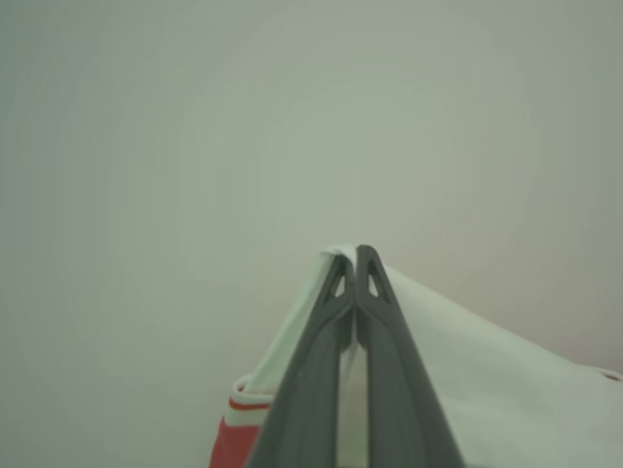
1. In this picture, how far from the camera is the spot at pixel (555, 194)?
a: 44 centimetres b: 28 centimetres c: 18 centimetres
b
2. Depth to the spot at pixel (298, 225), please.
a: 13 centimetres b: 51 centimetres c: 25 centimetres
c
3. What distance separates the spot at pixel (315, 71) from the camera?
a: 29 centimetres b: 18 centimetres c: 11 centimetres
a
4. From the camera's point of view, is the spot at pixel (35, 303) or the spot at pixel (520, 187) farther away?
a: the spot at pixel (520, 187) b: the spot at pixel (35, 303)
a
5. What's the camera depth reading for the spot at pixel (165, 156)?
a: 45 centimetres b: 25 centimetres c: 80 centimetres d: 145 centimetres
b
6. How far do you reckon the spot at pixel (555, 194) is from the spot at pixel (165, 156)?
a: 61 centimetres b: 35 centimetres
b
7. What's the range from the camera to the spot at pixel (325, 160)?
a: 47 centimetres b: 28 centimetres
b
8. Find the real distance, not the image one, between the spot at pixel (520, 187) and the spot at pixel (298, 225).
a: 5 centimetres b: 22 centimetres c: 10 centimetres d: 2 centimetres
b
